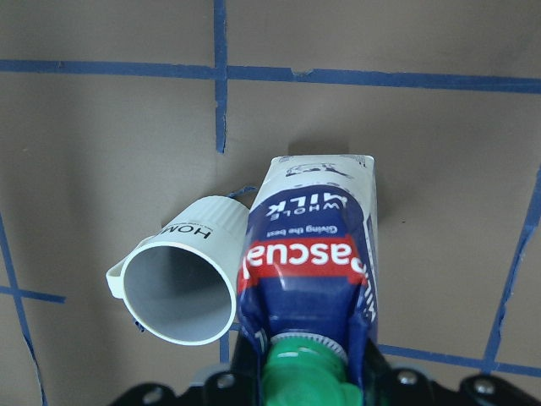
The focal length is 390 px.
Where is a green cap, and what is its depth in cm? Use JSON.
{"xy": [303, 371], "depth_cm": 12.0}
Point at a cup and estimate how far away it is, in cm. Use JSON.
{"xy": [175, 282], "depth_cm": 32.4}
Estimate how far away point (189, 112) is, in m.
0.318
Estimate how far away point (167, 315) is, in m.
0.296
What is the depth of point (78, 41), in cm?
31.5
